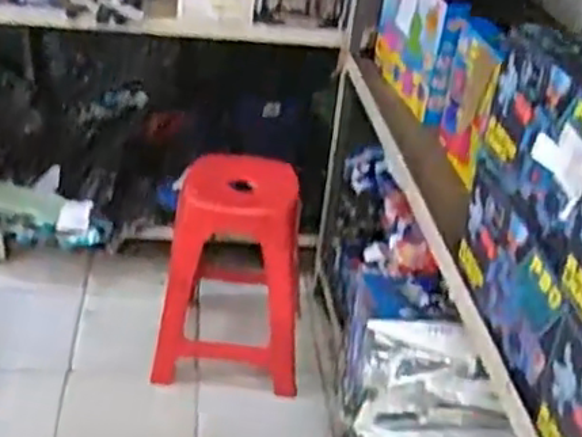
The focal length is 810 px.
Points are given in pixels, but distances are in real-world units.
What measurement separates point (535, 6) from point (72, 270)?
1472 millimetres

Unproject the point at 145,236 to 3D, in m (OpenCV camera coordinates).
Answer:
(-0.370, 0.047, 2.071)

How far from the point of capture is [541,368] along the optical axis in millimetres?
874

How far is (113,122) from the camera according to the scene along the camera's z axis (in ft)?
7.824

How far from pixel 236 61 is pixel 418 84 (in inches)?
35.87

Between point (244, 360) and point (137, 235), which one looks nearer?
point (244, 360)

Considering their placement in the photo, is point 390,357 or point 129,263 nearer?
point 390,357

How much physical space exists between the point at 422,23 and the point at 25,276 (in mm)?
1202

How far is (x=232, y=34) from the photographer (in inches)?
74.46

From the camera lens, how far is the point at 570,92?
2.818 feet

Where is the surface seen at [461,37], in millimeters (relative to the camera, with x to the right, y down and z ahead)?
(294, -311, 1392)

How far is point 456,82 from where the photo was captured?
4.668 feet

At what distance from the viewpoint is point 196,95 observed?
93.69 inches

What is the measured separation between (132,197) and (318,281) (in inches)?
20.92

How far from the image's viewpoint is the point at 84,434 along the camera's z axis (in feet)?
5.544

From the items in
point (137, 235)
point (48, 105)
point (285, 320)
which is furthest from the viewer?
point (48, 105)

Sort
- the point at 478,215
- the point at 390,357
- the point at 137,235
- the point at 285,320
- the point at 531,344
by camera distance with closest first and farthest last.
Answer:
the point at 531,344
the point at 478,215
the point at 390,357
the point at 285,320
the point at 137,235

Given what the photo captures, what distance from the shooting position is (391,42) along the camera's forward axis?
66.73 inches

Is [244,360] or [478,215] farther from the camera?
[244,360]

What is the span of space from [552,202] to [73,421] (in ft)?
3.976

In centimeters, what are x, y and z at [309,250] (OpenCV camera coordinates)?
(5.0, 8.4, 212.7)

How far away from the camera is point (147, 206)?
210.4 centimetres

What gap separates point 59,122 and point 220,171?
0.808 meters
